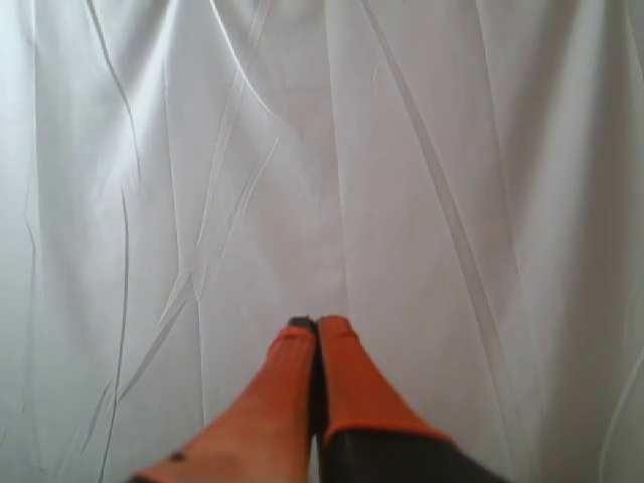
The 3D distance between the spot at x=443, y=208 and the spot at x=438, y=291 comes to 13 cm.
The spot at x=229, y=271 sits 80 cm from the camera.
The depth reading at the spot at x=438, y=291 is 77 cm.
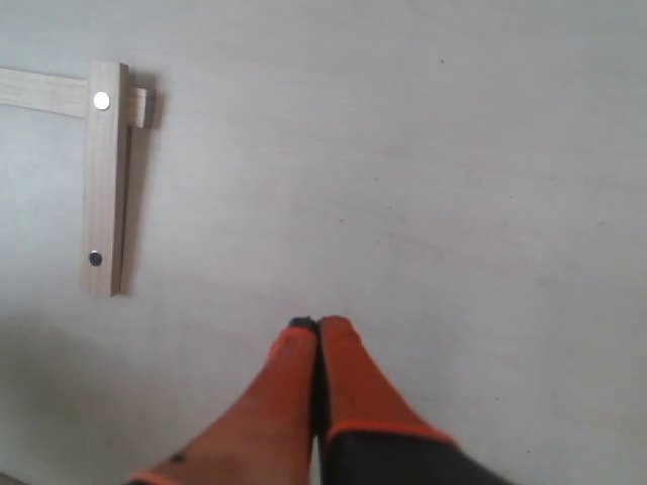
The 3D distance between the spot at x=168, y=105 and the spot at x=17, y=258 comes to 12 cm.
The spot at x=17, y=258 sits 27 cm from the camera.
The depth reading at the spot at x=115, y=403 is 26 cm.
